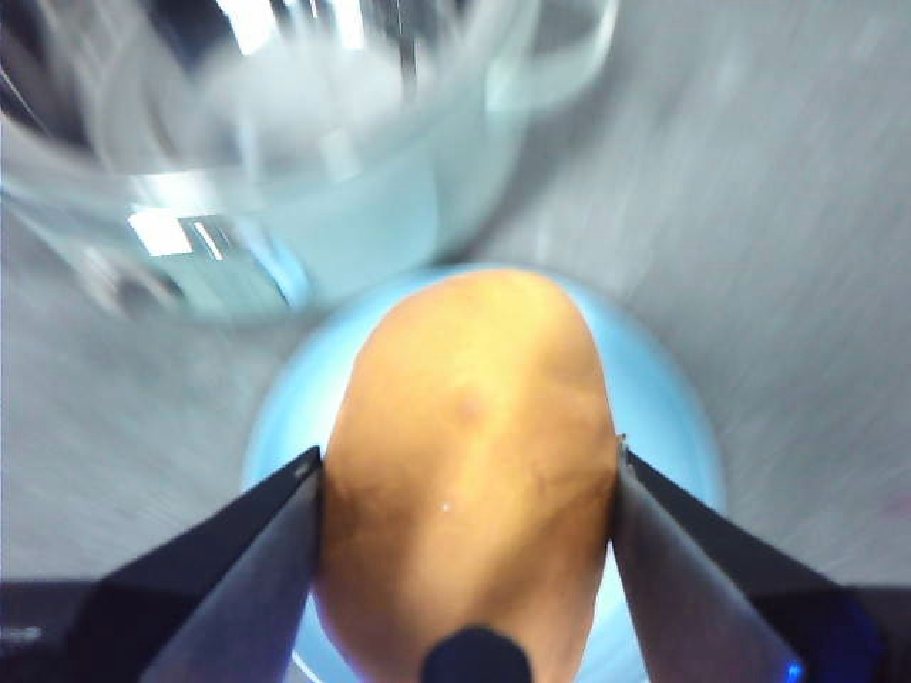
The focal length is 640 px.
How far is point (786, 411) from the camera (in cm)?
30.4
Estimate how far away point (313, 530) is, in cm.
11.6
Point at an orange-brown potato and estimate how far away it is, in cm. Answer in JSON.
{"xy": [473, 451], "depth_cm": 10.0}
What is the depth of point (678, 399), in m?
0.289
